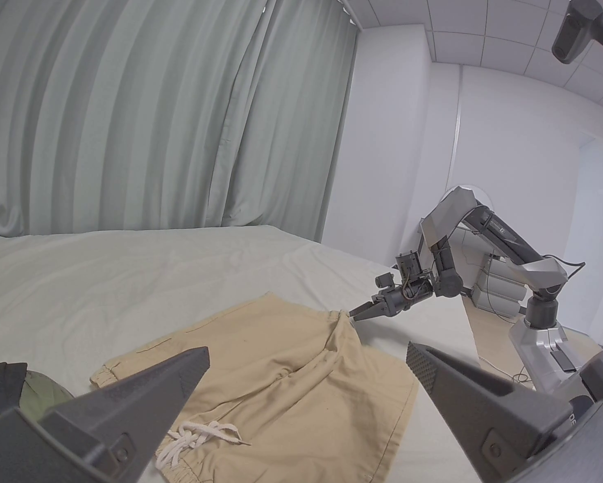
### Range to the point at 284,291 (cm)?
about 65.0 cm

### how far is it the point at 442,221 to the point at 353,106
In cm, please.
about 220.7 cm

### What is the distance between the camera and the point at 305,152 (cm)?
about 187.6 cm

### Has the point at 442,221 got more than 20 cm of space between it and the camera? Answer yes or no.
yes

